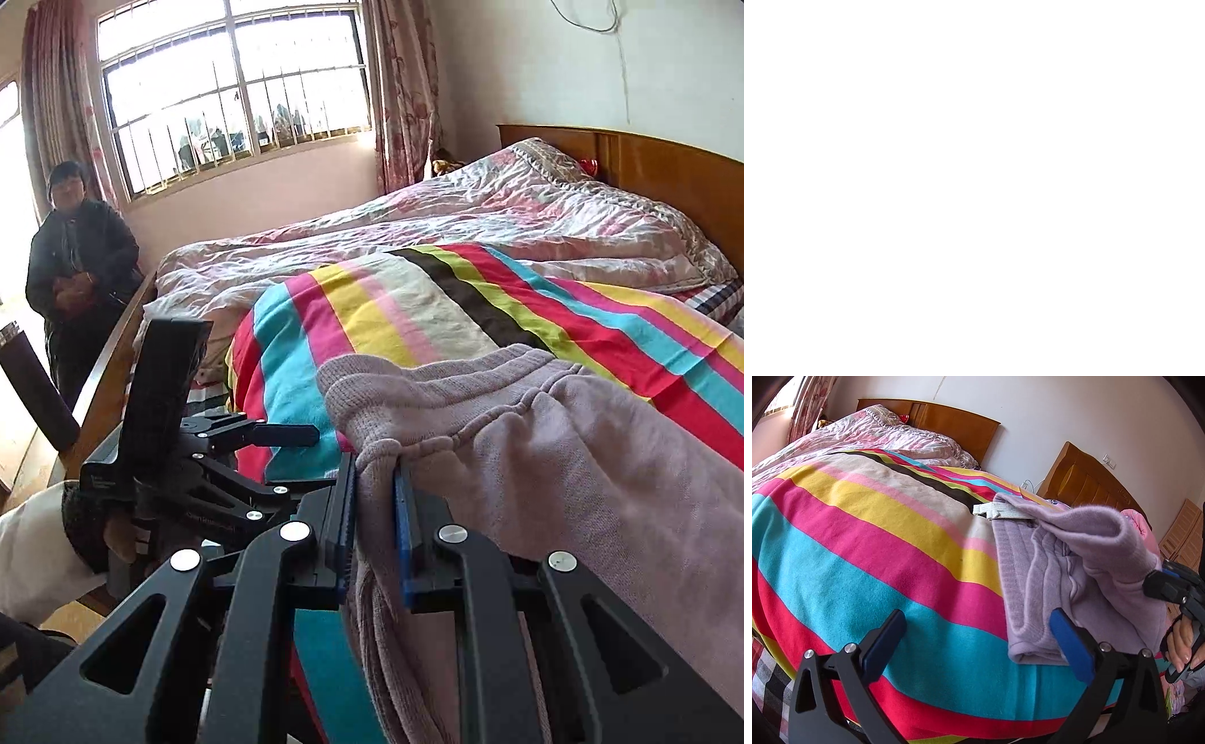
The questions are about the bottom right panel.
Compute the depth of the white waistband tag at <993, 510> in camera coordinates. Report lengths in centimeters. Around 19.6 cm.
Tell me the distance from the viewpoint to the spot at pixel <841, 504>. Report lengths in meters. It's about 0.136 m away.
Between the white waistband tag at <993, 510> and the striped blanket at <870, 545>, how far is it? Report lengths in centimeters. Straight line: 13.6 cm.
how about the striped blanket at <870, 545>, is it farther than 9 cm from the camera Yes
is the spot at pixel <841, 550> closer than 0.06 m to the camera No
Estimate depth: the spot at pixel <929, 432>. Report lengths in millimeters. Depth: 1068 mm.
